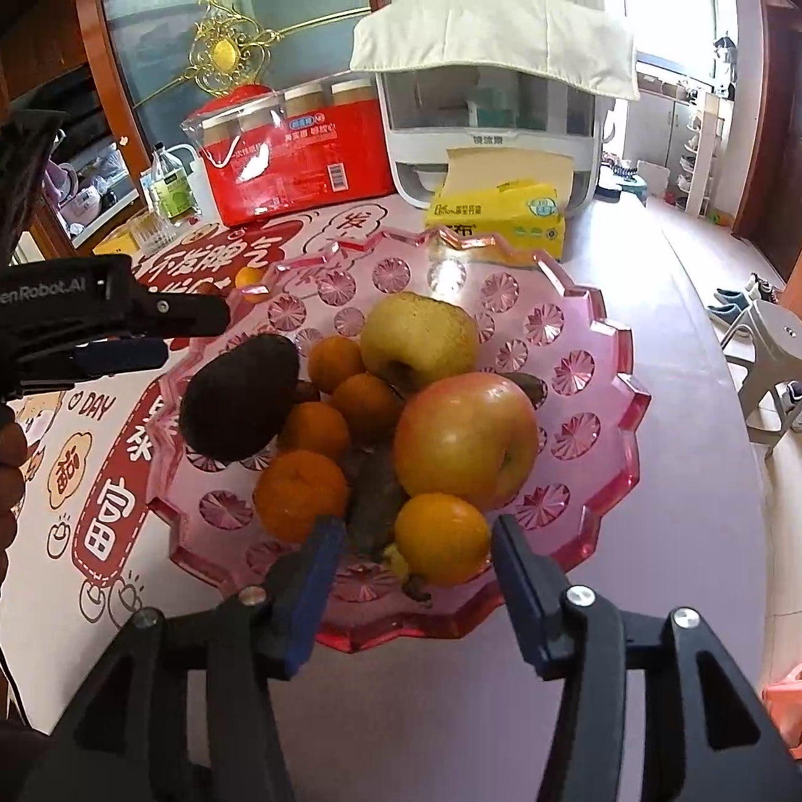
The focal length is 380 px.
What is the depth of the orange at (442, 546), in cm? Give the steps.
Physical span ≈ 3.4 cm
Opposite edges: (442, 493), (442, 587)
Span in pixels = 587 - 493 = 94 px
Distance from the camera = focal length · physical span / span in pixels = 380 · 3.4 / 94 = 13.7 cm
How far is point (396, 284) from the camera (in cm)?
27.3
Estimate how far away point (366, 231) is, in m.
0.413
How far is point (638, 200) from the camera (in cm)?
43.2
